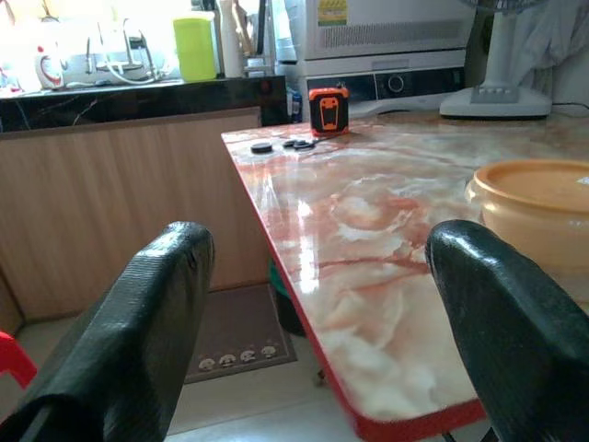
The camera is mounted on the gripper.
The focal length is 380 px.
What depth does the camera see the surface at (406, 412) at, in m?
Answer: 0.175 m
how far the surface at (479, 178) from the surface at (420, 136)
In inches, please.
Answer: 16.8 in
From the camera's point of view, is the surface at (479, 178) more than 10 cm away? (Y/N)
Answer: Y
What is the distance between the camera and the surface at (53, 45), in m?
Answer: 1.415 m
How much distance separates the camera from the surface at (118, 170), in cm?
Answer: 118.0 cm
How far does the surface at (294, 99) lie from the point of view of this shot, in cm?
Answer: 116.9 cm
